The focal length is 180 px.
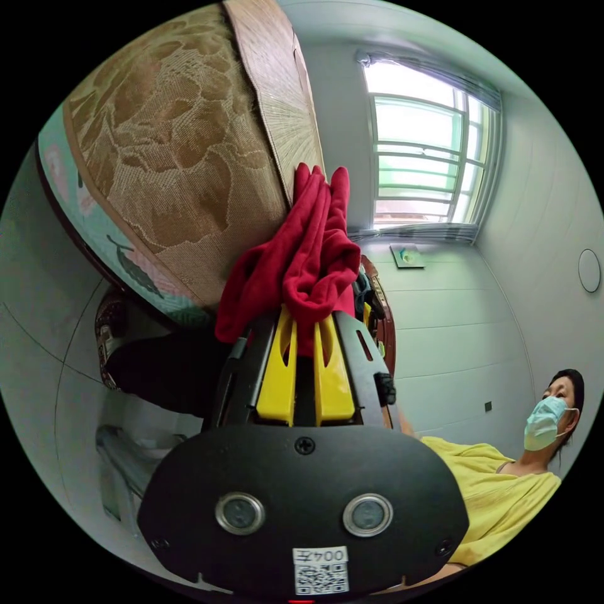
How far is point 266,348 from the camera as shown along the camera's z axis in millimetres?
86

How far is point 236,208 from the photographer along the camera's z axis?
0.538 feet

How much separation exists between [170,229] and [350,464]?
217mm

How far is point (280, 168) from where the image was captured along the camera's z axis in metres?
0.18

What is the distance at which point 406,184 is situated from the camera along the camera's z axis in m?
2.10

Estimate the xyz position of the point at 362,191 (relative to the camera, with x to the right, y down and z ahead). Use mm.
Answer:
(871, -1700, 2210)

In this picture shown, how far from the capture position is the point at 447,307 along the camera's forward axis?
2.02 metres

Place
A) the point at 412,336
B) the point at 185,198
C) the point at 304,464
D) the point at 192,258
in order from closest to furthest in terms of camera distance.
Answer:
the point at 304,464, the point at 185,198, the point at 192,258, the point at 412,336

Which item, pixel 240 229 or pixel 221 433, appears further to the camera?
pixel 240 229

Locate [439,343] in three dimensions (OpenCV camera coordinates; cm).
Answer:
(169.4, 45.1, 181.1)

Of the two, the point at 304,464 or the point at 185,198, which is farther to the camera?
the point at 185,198

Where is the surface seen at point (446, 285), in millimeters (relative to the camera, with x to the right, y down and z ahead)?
(2175, -338, 2183)

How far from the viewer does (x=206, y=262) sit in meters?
0.19

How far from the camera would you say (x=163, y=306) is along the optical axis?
9.93 inches

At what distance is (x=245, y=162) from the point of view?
5.46 inches

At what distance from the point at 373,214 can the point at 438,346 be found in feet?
7.14

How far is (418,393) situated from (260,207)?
2213mm

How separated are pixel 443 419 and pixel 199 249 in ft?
7.97

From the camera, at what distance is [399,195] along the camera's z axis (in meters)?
2.29

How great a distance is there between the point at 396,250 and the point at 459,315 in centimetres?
145.9

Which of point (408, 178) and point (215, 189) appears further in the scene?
point (408, 178)

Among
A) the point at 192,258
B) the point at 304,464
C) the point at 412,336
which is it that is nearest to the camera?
the point at 304,464

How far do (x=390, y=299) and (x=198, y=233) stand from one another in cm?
251.1
